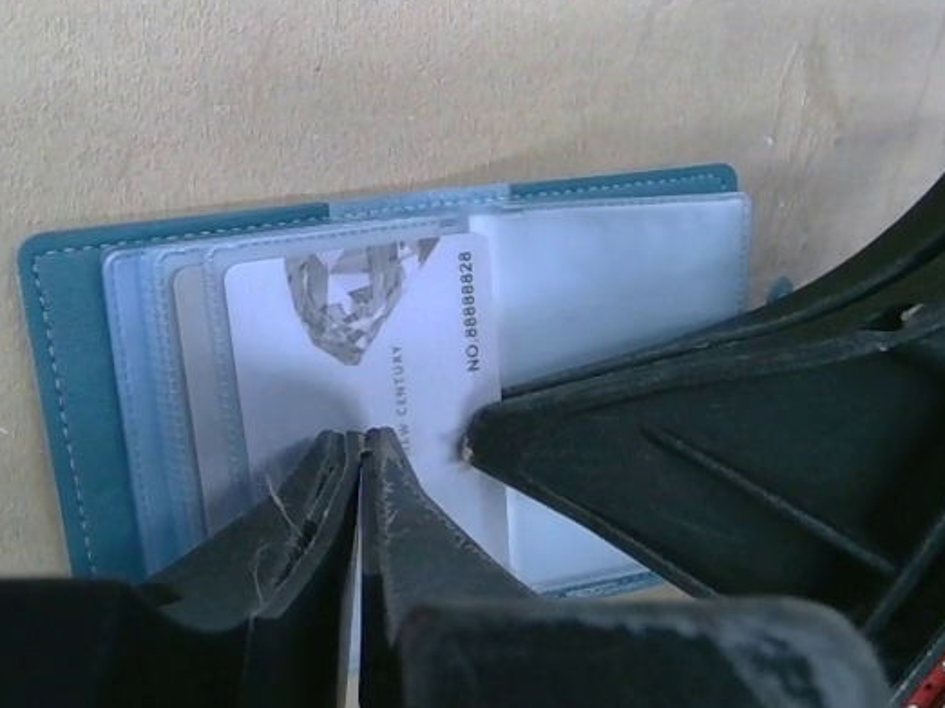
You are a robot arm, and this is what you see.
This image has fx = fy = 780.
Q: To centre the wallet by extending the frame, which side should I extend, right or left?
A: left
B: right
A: A
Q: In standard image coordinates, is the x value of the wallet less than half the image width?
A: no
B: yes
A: B
